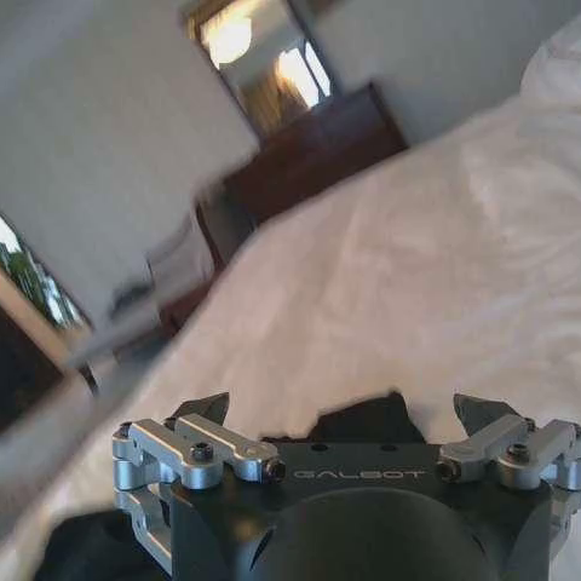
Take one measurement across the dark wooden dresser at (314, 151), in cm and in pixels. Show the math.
Physical size ≈ 111.7 cm
Edge pixels: (229, 195), (389, 113)
Size in pixels = sqrt((389 - 229)^2 + (195 - 113)^2) = 180 px
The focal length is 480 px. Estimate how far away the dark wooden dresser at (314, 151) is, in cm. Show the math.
Distance = focal length * physical size / size in pixels = 480 * 111.7 / 180 = 297.9 cm
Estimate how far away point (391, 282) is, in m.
0.676
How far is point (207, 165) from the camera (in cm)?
348.4
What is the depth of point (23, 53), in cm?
331.6
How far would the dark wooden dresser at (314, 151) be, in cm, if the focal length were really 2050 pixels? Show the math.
Distance = focal length * physical size / size in pixels = 2050 * 111.7 / 180 = 1272.1 cm
